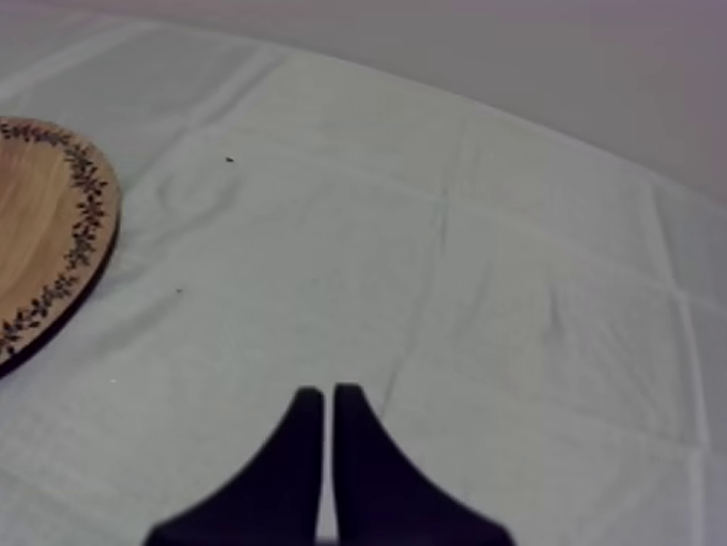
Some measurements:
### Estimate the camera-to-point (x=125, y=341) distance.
The camera is 28.9 cm from point (x=125, y=341).

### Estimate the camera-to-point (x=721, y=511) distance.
The camera is 29.6 cm from point (x=721, y=511).

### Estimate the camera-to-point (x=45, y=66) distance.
The camera is 47.4 cm from point (x=45, y=66).

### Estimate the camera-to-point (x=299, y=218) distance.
The camera is 39.3 cm from point (x=299, y=218).

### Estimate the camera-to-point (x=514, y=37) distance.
The camera is 54.0 cm from point (x=514, y=37).

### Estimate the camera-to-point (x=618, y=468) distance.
The camera is 30.6 cm from point (x=618, y=468).

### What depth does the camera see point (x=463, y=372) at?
Point (x=463, y=372) sits about 33.3 cm away.

